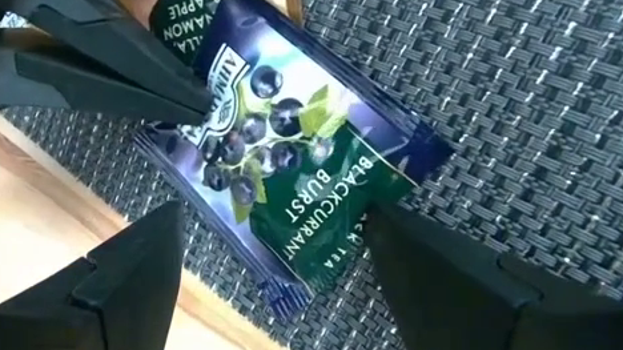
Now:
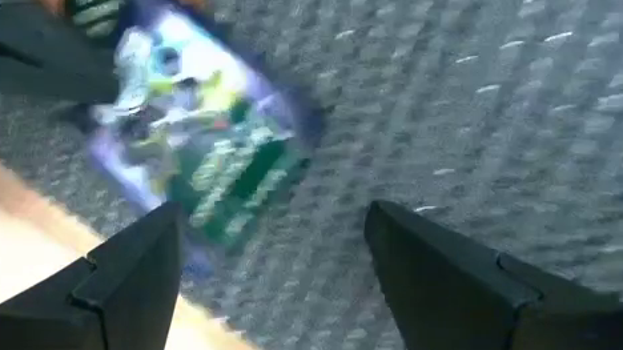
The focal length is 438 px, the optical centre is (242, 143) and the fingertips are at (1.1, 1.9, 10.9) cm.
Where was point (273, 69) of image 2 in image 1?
[381, 90]
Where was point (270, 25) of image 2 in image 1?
[378, 46]
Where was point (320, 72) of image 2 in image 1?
[438, 98]
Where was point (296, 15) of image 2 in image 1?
[411, 34]
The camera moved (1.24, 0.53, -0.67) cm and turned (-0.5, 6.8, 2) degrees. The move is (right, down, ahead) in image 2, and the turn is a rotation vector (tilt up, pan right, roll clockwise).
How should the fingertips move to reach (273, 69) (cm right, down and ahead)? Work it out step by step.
Match in image 1: (381, 90)
Lens distortion: small
Without the rotation = (381, 90) rotated by (0.5, -6.8, -2) degrees = (324, 84)
Parallax in x = 324 - 273 = 51 px
Pixels from centre = 324 - 242 = 82 px
Depth = (focal length · move right - pixels from centre · move ahead) / parallax = (438 · 1.24 - 82 · (-0.67)) / 51 = (543.12 - (-54.94)) / 51 = 598.06 / 51 = 11.7 cm
Right of the camera = (x - centre x) · depth / focal length = (273 - 242) · 11.7 / 438 = 0.8 cm
Down from the camera = (y - centre y) · depth / focal length = (69 - 143) · 11.7 / 438 = -2.0 cm
From the fingertips = (right, down, depth) - fingertips = (0.8, -2.0, 11.7) - (1.1, 1.9, 10.9) = (-0.3, -3.9, 0.8) cm
Between the fingers? no
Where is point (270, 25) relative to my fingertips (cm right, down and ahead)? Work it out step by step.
Match in image 1: (378, 46)
Lens distortion: small
Without the rotation = (378, 46) rotated by (0.5, -6.8, -2) degrees = (320, 41)
Parallax in x = 320 - 270 = 50 px
Pixels from centre = 320 - 242 = 78 px
Depth = (focal length · move right - pixels from centre · move ahead) / parallax = (438 · 1.24 - 78 · (-0.67)) / 50 = (543.12 - (-52.26)) / 50 = 595.38 / 50 = 11.9 cm
Right of the camera = (x - centre x) · depth / focal length = (270 - 242) · 11.9 / 438 = 0.8 cm
Down from the camera = (y - centre y) · depth / focal length = (25 - 143) · 11.9 / 438 = -3.2 cm
From the fingertips = (right, down, depth) - fingertips = (0.8, -3.2, 11.9) - (1.1, 1.9, 10.9) = (-0.3, -5.1, 1.0) cm
Between the fingers? no
